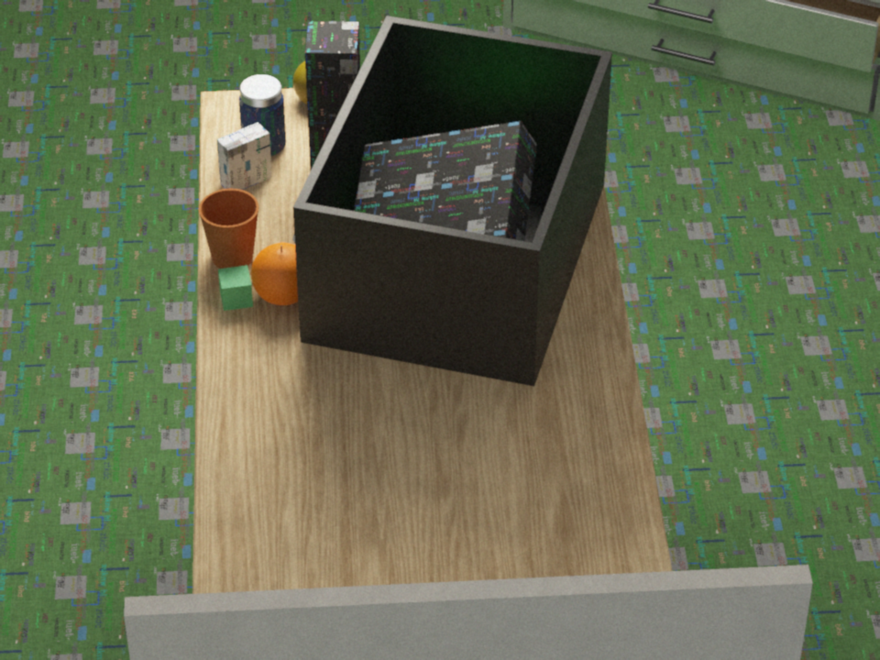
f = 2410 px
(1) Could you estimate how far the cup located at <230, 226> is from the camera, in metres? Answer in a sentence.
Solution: The range from the camera to the cup located at <230, 226> is 3.03 meters.
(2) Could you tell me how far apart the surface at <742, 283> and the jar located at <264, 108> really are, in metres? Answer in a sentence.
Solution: The vector from the surface at <742, 283> to the jar located at <264, 108> has a length of 1.28 meters.
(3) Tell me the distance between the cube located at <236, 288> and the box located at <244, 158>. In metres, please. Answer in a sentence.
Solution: The straight-line distance between the cube located at <236, 288> and the box located at <244, 158> is 0.24 meters.
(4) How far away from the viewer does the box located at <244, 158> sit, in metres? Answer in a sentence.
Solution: From the lens, the box located at <244, 158> is about 3.19 meters away.
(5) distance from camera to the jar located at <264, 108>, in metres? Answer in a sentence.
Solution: The jar located at <264, 108> sits 3.21 meters from the camera.
